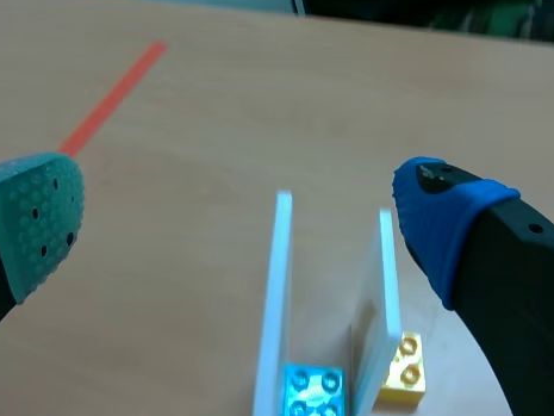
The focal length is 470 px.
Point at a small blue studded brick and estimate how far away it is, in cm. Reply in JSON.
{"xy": [313, 403], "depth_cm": 22.9}
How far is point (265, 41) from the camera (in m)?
0.532
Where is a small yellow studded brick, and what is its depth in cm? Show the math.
Pixel: (403, 386)
Edges: (398, 403), (421, 345)
Span in the image = √((421 − 398)² + (403 − 345)²) = 62 px
True span ≈ 3.4 cm
Distance from the camera = focal length × true span / span in the image = 470 × 3.4 / 62 = 25.8 cm
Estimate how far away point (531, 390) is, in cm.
7.9
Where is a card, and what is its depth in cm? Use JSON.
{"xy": [379, 339], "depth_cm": 19.2}
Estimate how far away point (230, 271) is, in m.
0.328
